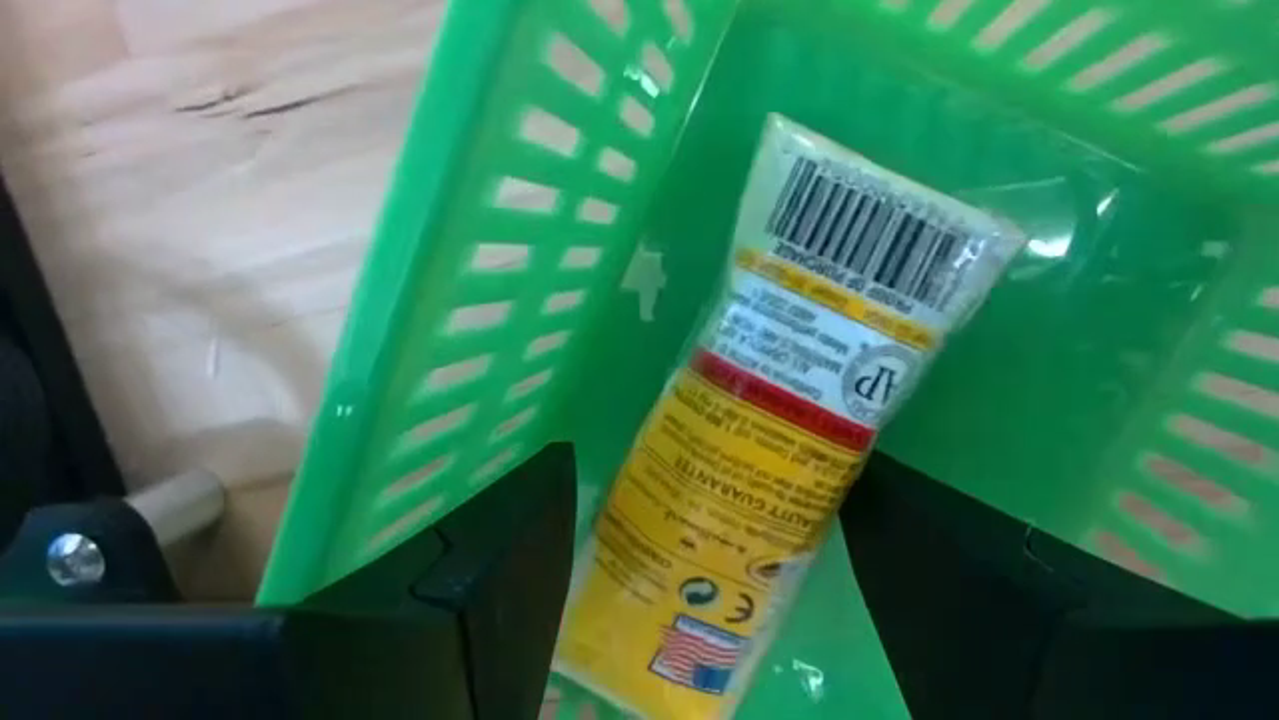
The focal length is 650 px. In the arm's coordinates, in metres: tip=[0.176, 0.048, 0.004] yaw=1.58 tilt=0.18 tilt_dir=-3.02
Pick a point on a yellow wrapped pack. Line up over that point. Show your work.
Yellow wrapped pack: at (802, 381)
Where the gripper would land: (703, 477)
Error right in the picture ≈ 0.011 m
Error up in the picture ≈ 0.021 m
Picture right, in the arm's axes = (cos(yaw), sin(yaw)) = (cos(1.58), sin(1.58)) = (-0.009, 1.000)
Picture up, in the arm's axes = (-sin(yaw), cos(yaw)) = (-1.000, -0.009)
Move = error right × picture right + error up × picture up = 0.011 × (-0.009, 1.000) + 0.021 × (-1.000, -0.009) = (-0.021, 0.011) m
Goal = tip + move = (0.176, 0.048) + (-0.021, 0.011) = (0.155, 0.059) m
Length of the move = √((-0.021)² + 0.011²) = 0.024 m
Already lined up (within 0.02 m)? 0.024 ≥ 0.02, so no
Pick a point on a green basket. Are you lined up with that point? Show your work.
Green basket: at (500, 301)
Where the gripper would land: (703, 477)
Error right in the picture ≈ -0.027 m
Error up in the picture ≈ 0.031 m
Picture right, in the arm's axes = (cos(yaw), sin(yaw)) = (cos(1.58), sin(1.58)) = (-0.009, 1.000)
Picture up, in the arm's axes = (-sin(yaw), cos(yaw)) = (-1.000, -0.009)
Move = error right × picture right + error up × picture up = -0.027 × (-0.009, 1.000) + 0.031 × (-1.000, -0.009) = (-0.031, -0.027) m
Goal = tip + move = (0.176, 0.048) + (-0.031, -0.027) = (0.145, 0.021) m
Length of the move = √((-0.031)² + (-0.027)²) = 0.041 m
Lined up (within 0.02 m)? 0.041 ≥ 0.02, so no
